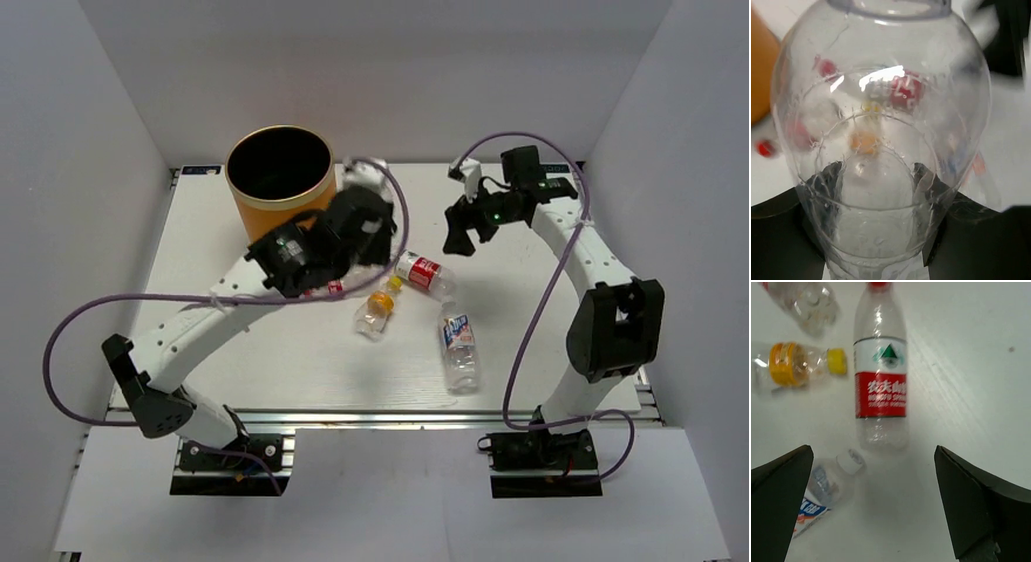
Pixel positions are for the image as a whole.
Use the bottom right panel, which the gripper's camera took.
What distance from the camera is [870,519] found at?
32.5 centimetres

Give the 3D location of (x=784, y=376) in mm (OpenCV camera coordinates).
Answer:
(-132, -57, 279)

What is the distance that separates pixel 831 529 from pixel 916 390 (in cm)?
23.7

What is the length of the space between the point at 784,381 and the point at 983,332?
10.25 inches

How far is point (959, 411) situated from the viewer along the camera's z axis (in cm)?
30.2

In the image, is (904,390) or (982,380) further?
(982,380)

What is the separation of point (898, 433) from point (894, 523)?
14.0cm

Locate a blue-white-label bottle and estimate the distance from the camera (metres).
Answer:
(821, 492), 0.266 metres

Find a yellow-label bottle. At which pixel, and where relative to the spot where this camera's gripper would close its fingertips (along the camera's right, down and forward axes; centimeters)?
[783, 366], offset (-11.9, -8.6, 12.4)

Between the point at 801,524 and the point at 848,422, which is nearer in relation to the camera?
the point at 801,524

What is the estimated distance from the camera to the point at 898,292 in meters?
0.303

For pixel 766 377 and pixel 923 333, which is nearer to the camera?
pixel 923 333

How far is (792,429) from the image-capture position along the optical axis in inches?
13.12

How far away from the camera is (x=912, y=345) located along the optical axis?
0.305m

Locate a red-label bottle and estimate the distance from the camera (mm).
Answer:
(880,381), 252 mm

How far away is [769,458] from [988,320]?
0.362 metres

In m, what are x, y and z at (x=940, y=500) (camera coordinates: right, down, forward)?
(0.068, 0.108, 0.311)

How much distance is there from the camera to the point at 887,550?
324mm

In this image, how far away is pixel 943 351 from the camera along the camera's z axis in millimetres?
301

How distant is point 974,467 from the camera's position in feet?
0.355
